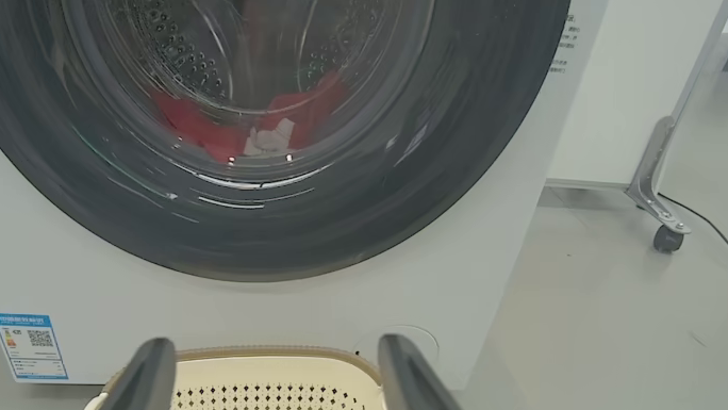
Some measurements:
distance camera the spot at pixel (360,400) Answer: That's 49.9 cm.
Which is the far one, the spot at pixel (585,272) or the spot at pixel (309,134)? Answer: The spot at pixel (585,272) is more distant.
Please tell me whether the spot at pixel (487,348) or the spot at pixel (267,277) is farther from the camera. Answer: Looks like the spot at pixel (487,348).
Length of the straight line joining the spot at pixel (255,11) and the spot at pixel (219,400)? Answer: About 36.7 cm apart.
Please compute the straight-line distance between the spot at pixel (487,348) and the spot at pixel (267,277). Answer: 41.7 cm
